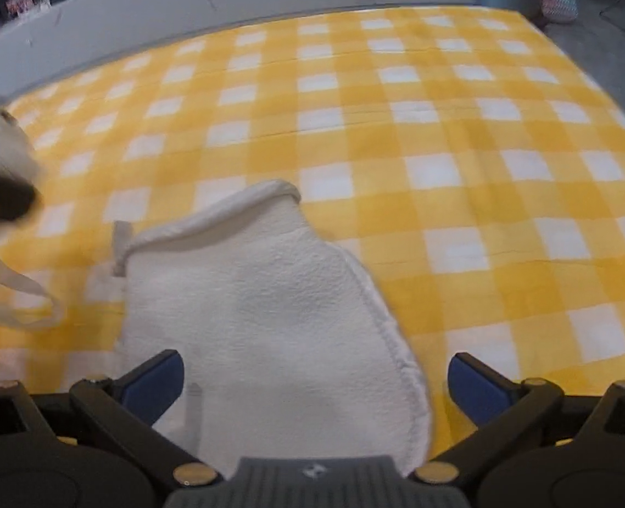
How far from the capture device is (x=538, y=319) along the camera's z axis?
0.516ft

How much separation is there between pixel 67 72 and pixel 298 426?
1775 millimetres

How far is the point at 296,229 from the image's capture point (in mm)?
192

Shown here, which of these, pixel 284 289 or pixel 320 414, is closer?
pixel 320 414

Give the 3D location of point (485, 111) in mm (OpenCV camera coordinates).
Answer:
(113, -94, 242)

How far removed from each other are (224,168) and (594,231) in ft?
0.691

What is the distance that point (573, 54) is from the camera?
3.404 feet

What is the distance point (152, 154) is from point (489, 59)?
26.5 centimetres

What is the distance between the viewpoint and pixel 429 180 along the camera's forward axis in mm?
211

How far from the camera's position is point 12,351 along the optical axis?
0.180 m

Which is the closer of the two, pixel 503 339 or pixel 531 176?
pixel 503 339

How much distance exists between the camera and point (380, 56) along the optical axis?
29.3 centimetres

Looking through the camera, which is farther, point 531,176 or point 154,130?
point 154,130

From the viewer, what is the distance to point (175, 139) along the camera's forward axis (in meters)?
0.261

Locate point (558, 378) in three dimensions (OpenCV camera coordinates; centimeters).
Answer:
(10.1, 5.1, 14.1)

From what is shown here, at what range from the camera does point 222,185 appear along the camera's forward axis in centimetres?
22.7

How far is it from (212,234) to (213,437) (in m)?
0.096
